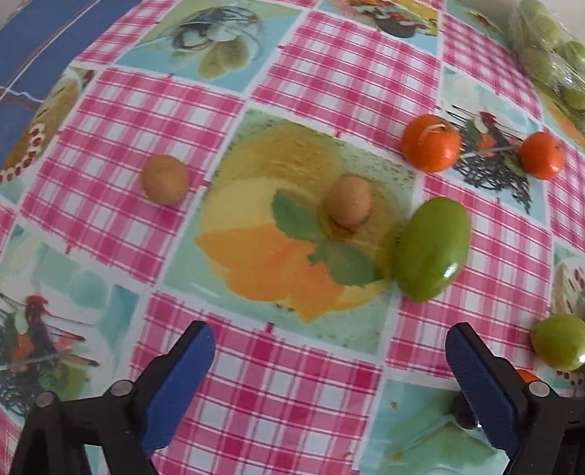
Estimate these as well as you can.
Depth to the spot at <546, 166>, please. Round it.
7 in
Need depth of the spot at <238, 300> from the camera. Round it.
6 in
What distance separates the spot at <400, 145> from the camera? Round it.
7 in
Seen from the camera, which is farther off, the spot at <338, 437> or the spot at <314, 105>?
The spot at <314, 105>
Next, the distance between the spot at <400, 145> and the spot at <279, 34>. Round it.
5 in
